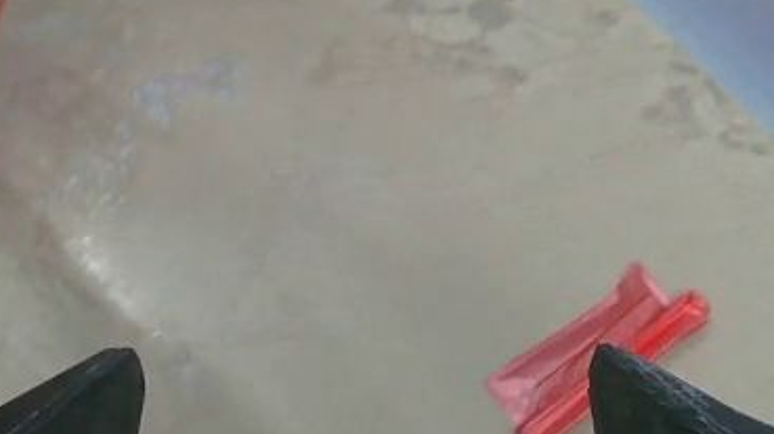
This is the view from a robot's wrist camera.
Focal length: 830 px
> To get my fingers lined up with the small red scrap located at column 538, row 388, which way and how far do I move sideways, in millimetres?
It comes to 82mm right.
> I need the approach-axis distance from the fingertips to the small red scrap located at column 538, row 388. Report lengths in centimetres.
Around 13.0cm forward.
